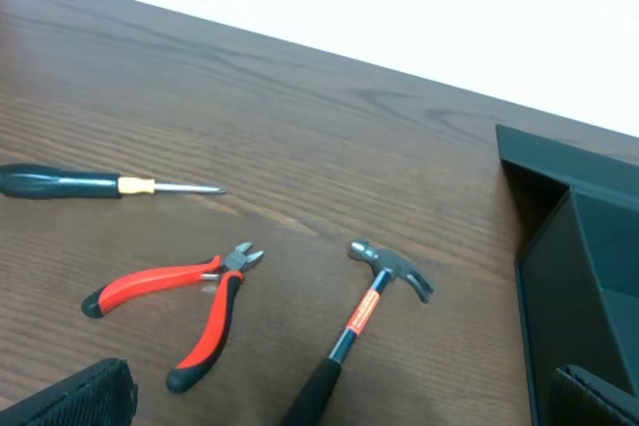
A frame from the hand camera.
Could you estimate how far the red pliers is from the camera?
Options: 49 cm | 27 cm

27 cm

